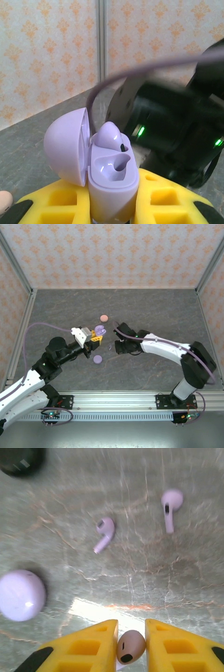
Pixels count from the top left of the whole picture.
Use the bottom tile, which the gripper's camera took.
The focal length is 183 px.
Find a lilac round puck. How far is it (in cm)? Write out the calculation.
Position in the image: (19, 595)
Opposite edges: (14, 570), (25, 620)
Apparent size = sqrt((25 - 14)^2 + (620 - 570)^2) = 51 px
Physical size: about 4.8 cm
Distance from the camera = focal length * physical size / apparent size = 183 * 4.8 / 51 = 17.2 cm
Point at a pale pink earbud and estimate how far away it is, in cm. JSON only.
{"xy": [130, 646], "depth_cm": 8.4}
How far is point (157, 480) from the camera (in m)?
0.150
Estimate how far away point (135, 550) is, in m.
0.158
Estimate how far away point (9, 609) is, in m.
0.169
